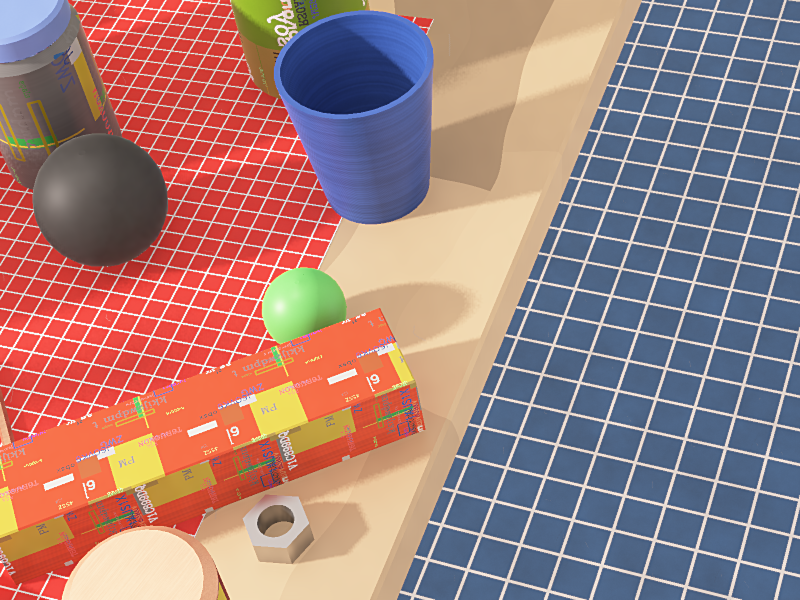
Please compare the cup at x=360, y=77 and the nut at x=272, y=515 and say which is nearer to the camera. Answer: The nut.
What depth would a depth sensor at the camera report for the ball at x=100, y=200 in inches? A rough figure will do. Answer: Approximately 29 inches.
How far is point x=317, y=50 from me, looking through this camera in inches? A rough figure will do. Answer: Approximately 30 inches.
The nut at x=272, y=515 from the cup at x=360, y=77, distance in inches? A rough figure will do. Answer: Approximately 9 inches.
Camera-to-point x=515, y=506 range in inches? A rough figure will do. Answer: Approximately 60 inches.
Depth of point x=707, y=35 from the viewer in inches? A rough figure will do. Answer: Approximately 77 inches.
